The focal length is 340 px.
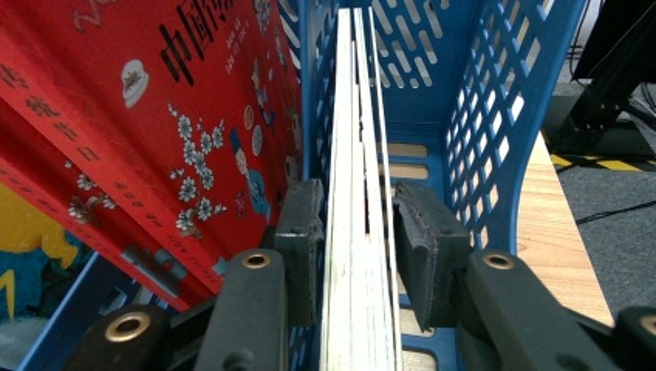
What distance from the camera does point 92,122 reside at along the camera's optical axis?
0.063 metres

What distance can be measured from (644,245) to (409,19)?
104.1 cm

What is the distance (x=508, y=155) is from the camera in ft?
0.453

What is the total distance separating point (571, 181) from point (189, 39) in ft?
3.912

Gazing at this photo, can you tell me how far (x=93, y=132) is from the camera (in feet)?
0.212

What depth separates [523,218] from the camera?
0.240m

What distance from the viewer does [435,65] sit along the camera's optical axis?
0.240 metres

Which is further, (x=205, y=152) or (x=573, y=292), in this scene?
(x=573, y=292)

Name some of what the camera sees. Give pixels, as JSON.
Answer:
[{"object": "thin book", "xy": [358, 232]}]

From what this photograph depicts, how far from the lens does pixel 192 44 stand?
0.102 m

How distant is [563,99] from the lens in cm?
119.9

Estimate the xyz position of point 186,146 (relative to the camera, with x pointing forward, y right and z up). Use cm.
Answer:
(9.4, -3.9, 1.1)

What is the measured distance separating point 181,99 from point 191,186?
2.4cm

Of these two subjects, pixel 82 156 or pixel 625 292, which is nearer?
pixel 82 156

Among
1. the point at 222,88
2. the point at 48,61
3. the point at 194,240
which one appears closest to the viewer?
the point at 48,61

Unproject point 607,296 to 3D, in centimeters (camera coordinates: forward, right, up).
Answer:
(79.2, 66.7, -26.3)

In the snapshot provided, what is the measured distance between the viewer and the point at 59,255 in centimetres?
15.7

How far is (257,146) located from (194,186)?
0.192ft
